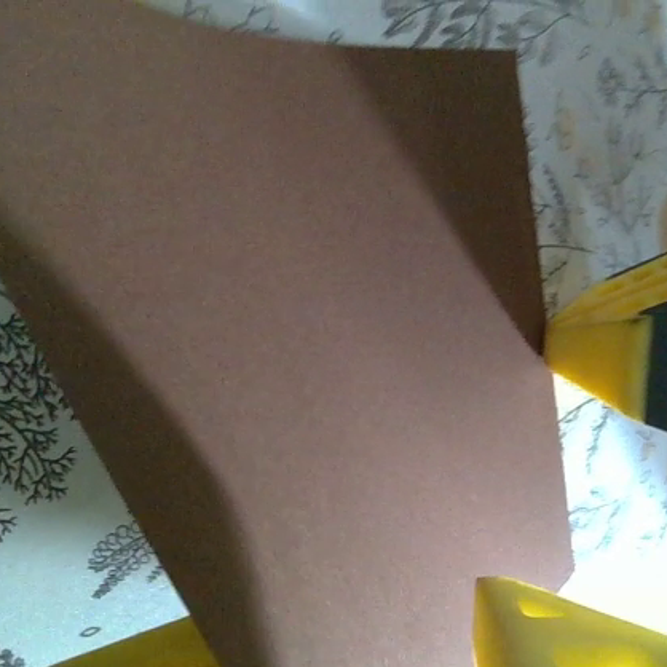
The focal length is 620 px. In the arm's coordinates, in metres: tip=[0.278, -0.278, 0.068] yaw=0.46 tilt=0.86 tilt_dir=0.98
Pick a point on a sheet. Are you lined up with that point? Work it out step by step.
Sheet: at (278, 351)
Spot straight below the gripper: (221, 541)
Error right in the picture ~ 0.016 m
Error up in the picture ~ 0.039 m
Picture right, in the arm's axes = (cos(yaw), sin(yaw)) = (cos(0.46), sin(0.46)) = (0.896, 0.444)
Picture up, in the arm's axes = (-sin(yaw), cos(yaw)) = (-0.444, 0.896)
Move = error right * picture right + error up * picture up = 0.016 * (0.896, 0.444) + 0.039 * (-0.444, 0.896) = (-0.003, 0.042) m
New position = tip + move = (0.278, -0.278) + (-0.003, 0.042) = (0.275, -0.236) m
Length of the move = sqrt((-0.003)**2 + 0.042**2) = 0.042 m
Lined up (within 0.02 m)? 0.042 >= 0.02, so no
